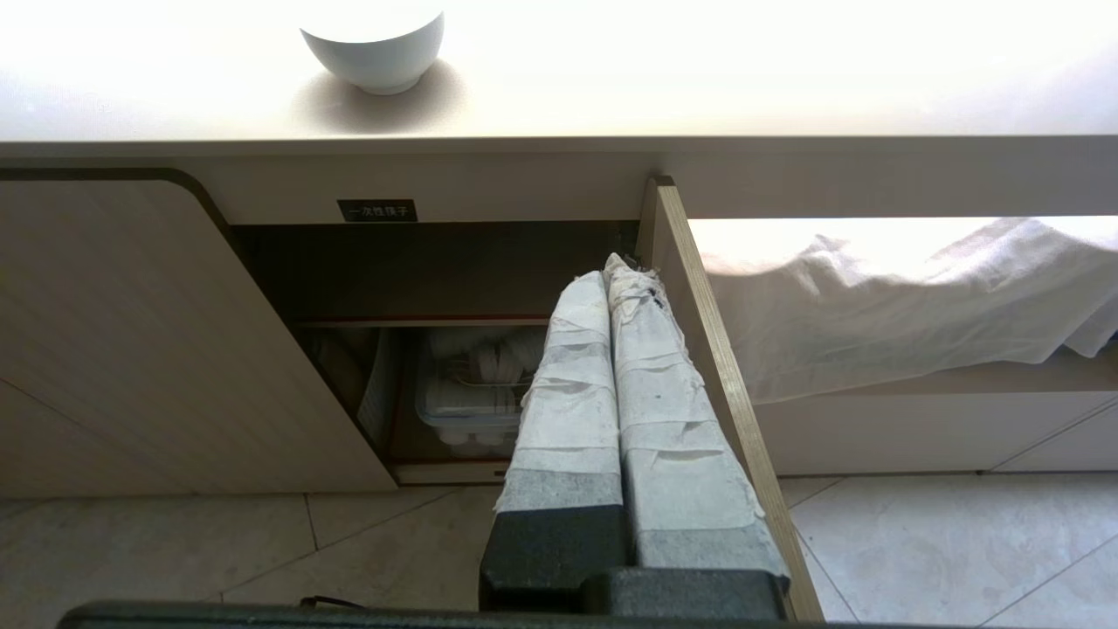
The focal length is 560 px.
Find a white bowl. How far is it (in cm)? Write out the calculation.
Pixel: (394, 49)
Endpoints: (309, 47), (438, 47)
Span in pixels = 438 - 309 = 129 px
Real span ≈ 9.4 cm
Distance = focal length × real span / span in pixels = 560 × 9.4 / 129 = 40.8 cm
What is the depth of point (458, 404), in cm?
100.1
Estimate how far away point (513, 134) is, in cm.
43.3
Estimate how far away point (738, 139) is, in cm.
43.8
